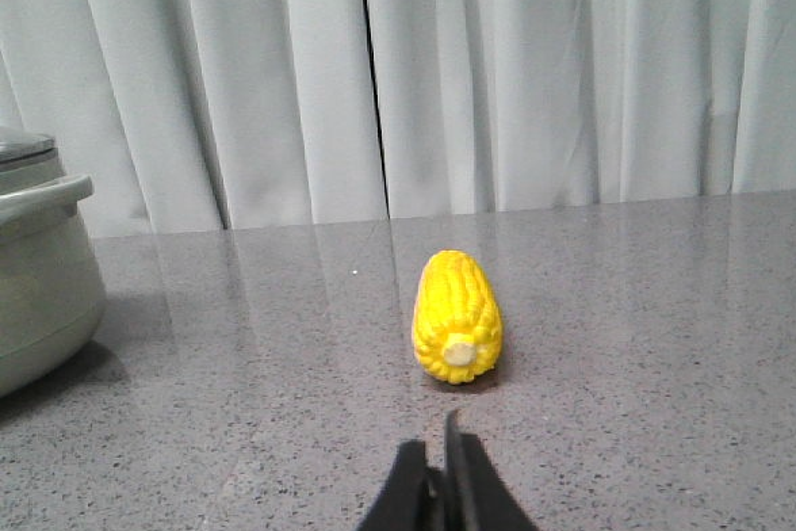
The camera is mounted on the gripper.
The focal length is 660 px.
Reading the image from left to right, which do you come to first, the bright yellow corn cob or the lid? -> the lid
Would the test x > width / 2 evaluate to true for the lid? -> no
